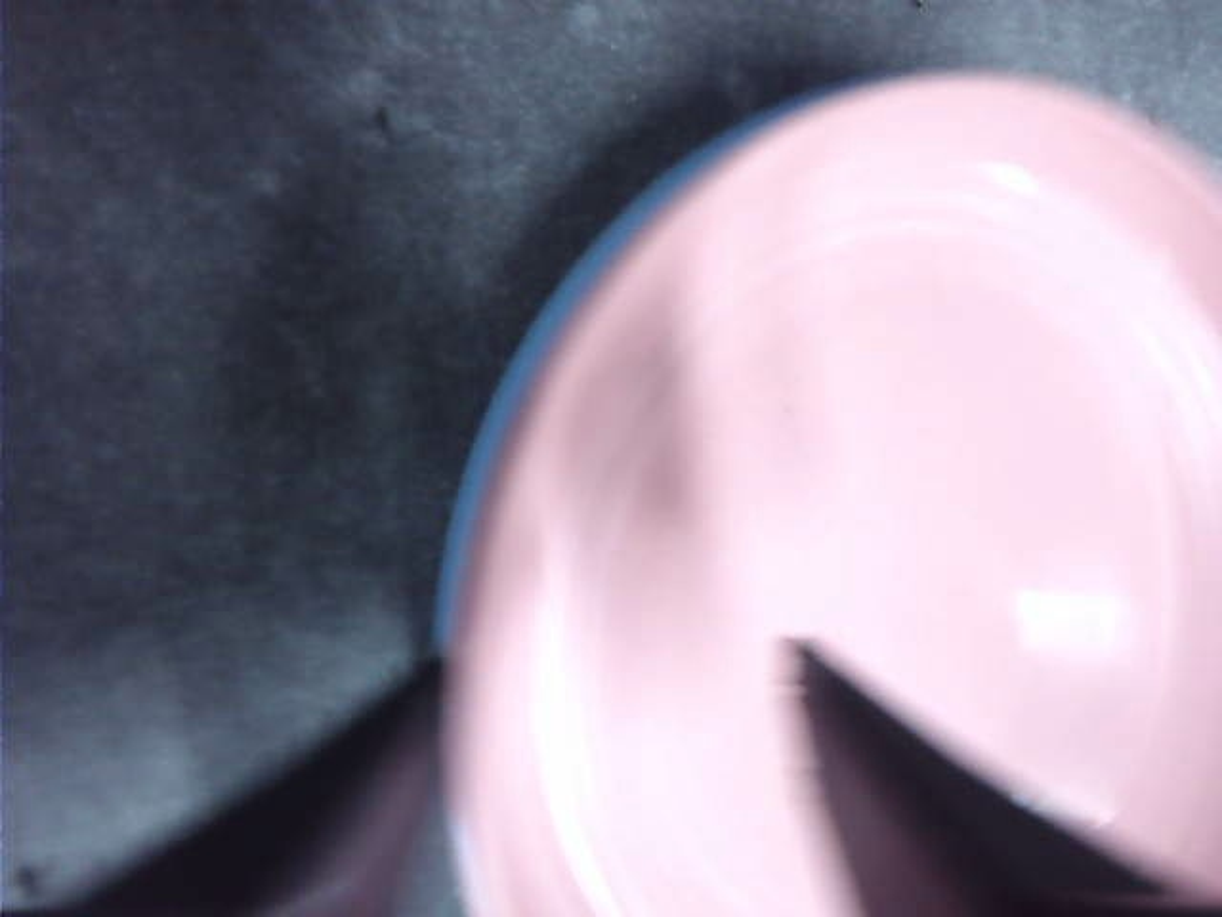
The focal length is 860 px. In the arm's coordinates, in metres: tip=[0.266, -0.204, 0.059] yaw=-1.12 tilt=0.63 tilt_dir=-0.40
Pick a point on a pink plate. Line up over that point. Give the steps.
Pink plate: pixel (879, 440)
Where the gripper would land: (557, 641)
Error right in the image ≈ 0.076 m
Error up in the image ≈ 0.035 m
Image right, in the arm's axes = (cos(yaw), sin(yaw)) = (cos(-1.12), sin(-1.12)) = (0.436, -0.900)
Image up, in the arm's axes = (-sin(yaw), cos(yaw)) = (0.900, 0.436)
Move = error right × image right + error up × image up = 0.076 × (0.436, -0.900) + 0.035 × (0.900, 0.436) = (0.065, -0.053) m
Goal = tip + move = (0.266, -0.204) + (0.065, -0.053) = (0.331, -0.257) m
Distance to move = √(0.065² + (-0.053)²) = 0.084 m
Lined up before moving (within 0.02 m)? 0.084 ≥ 0.02, so no
